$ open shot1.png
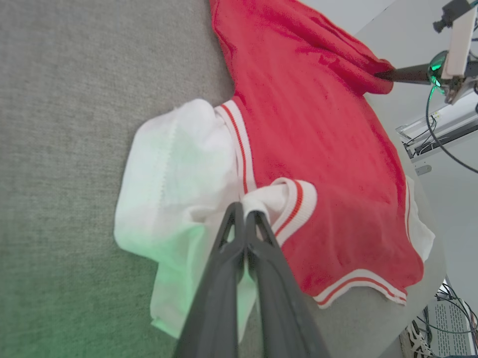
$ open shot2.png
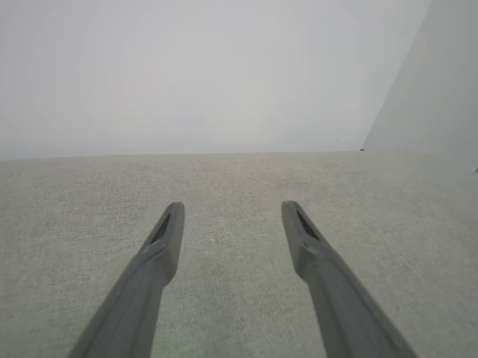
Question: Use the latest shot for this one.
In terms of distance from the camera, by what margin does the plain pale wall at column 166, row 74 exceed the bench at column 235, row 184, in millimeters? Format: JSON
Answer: {"estimate_mm": 136}

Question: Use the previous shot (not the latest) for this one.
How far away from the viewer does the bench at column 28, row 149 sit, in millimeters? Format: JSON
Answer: {"estimate_mm": 104}

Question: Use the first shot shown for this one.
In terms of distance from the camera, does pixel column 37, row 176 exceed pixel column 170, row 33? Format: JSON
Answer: {"estimate": false}

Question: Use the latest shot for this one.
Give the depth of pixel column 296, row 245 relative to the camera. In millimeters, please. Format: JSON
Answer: {"estimate_mm": 84}

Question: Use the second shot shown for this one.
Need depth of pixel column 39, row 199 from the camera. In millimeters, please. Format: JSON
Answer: {"estimate_mm": 222}

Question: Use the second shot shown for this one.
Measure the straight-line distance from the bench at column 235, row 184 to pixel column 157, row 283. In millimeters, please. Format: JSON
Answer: {"estimate_mm": 212}

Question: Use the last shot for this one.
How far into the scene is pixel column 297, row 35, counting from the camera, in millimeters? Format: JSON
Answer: {"estimate_mm": 468}

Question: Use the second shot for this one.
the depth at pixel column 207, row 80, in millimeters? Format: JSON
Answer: {"estimate_mm": 452}

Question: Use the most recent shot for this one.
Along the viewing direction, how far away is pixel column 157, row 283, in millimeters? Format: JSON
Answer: {"estimate_mm": 75}

